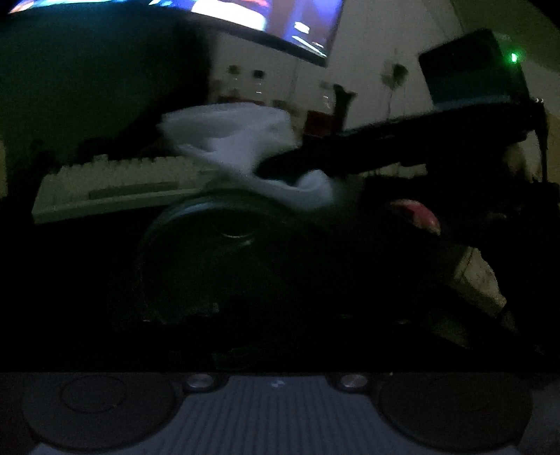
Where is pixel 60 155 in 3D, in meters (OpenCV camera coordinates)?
(-0.353, -0.148, 0.301)

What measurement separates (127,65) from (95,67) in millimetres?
71

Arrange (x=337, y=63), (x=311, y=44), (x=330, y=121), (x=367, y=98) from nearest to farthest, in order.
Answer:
(x=311, y=44) < (x=330, y=121) < (x=337, y=63) < (x=367, y=98)

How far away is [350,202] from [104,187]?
0.399 metres

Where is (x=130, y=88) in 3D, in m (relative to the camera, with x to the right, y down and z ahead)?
(-0.301, -0.325, 0.408)

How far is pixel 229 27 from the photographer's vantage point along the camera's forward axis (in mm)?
269

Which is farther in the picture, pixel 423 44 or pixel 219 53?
pixel 423 44

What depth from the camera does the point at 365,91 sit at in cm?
87.1

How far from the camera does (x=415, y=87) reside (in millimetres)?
1020

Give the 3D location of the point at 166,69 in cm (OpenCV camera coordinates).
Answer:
(-23.5, -37.8, 43.4)

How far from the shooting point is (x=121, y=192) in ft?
0.880

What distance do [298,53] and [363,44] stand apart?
658 millimetres

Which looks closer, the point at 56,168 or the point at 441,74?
the point at 441,74

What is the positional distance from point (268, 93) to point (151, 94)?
1.059ft

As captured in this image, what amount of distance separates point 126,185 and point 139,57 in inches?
13.56

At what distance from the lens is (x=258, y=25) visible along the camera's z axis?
0.288 metres

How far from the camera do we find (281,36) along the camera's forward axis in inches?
12.66

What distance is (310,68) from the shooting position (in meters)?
0.671

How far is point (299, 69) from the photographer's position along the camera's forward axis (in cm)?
64.9

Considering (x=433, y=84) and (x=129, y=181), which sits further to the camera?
(x=129, y=181)

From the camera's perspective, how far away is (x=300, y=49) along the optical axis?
0.358 meters

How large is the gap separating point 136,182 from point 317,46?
0.384 meters

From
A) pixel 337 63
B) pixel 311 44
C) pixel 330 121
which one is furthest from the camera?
pixel 337 63
